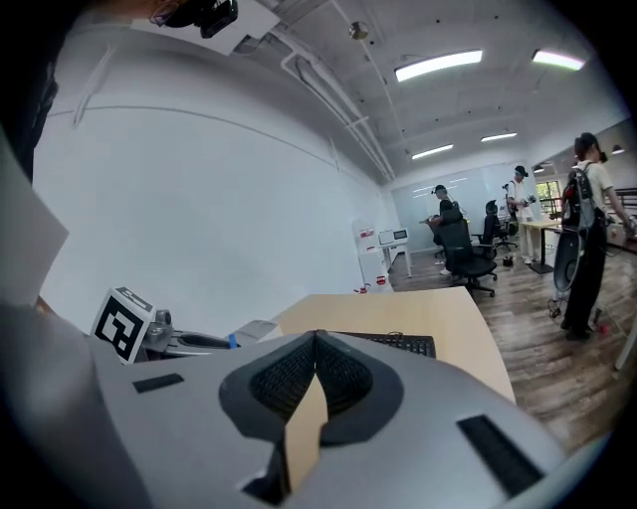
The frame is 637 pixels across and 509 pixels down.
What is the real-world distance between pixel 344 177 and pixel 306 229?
57.53 inches

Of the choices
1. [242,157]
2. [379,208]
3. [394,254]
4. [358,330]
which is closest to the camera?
[358,330]

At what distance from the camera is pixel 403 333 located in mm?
441

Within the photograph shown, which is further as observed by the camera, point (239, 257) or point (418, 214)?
point (418, 214)

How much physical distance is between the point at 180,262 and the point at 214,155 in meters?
0.633

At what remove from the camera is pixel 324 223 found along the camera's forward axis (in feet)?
4.862

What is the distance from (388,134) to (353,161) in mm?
1911

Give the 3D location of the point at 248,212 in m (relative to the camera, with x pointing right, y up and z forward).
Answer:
(-0.423, 0.271, 0.828)

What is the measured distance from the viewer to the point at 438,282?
208.8 cm

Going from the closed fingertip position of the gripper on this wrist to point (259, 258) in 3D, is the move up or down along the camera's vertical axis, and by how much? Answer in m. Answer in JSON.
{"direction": "up", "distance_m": 0.045}

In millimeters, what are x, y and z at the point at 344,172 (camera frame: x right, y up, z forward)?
(409, 1361, 2192)

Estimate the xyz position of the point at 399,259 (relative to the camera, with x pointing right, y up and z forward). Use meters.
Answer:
(2.364, -0.071, 4.114)

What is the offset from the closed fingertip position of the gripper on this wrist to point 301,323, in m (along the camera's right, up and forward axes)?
(-0.083, -0.275, 0.601)

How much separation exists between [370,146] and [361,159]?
988 mm

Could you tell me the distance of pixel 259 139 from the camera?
3.078ft

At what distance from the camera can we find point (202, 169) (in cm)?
61.3

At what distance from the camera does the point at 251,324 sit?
0.622m

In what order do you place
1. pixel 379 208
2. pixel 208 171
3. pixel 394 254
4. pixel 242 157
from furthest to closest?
pixel 394 254
pixel 379 208
pixel 242 157
pixel 208 171

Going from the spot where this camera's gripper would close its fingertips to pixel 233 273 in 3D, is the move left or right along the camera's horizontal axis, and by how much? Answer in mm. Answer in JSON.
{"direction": "left", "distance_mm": 434}

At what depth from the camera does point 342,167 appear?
2.147 m

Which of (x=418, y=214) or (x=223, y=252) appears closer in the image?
(x=223, y=252)

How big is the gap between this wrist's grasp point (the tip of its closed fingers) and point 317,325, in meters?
0.609

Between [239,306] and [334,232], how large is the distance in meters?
1.198

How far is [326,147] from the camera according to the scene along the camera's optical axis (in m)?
1.845

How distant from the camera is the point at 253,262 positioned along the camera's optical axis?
0.812m

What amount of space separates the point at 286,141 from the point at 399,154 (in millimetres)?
4419

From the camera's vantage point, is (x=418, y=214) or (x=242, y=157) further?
(x=418, y=214)
